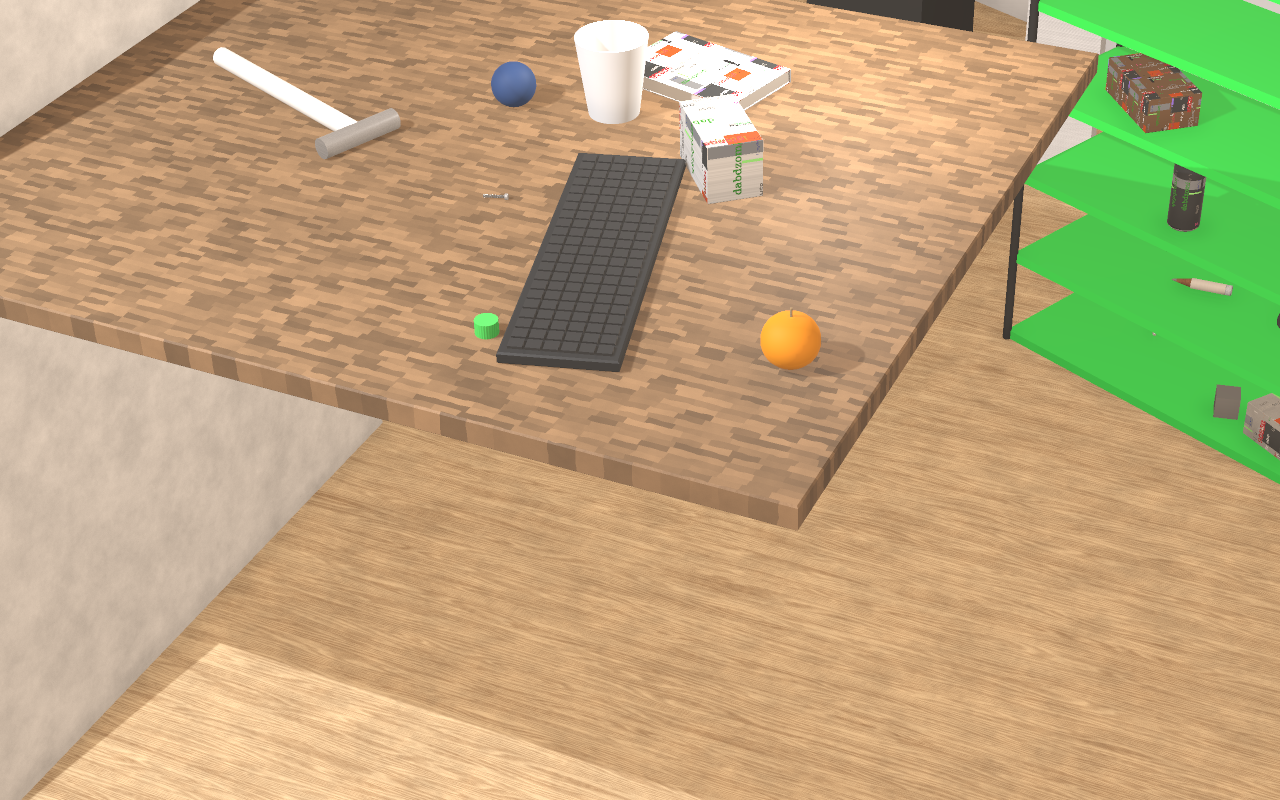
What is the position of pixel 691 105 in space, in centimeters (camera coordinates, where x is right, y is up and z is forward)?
(6.1, 34.7, 254.8)

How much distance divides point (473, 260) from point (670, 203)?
0.241m

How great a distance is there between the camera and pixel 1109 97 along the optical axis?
361.6cm

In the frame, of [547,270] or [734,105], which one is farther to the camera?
[734,105]

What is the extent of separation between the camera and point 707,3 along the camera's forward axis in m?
2.950

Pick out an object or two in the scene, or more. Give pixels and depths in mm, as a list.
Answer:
- cup (612, 68): 2617 mm
- book (709, 71): 2741 mm

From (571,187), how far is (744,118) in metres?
0.217

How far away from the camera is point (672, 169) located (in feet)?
8.333

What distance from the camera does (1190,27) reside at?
3.458 m

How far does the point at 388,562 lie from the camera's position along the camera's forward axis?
3.460 meters

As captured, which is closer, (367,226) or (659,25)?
(367,226)

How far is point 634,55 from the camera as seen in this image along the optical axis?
2616 millimetres

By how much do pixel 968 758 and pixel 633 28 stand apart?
114.8cm

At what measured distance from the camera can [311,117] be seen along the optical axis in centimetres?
268.9

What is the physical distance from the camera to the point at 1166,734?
10.155ft

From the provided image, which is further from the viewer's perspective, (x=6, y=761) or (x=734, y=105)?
(x=6, y=761)

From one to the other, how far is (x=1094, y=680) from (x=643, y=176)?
1.158 m

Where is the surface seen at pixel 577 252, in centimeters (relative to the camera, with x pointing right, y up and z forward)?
(-6.9, 16.4, 239.8)
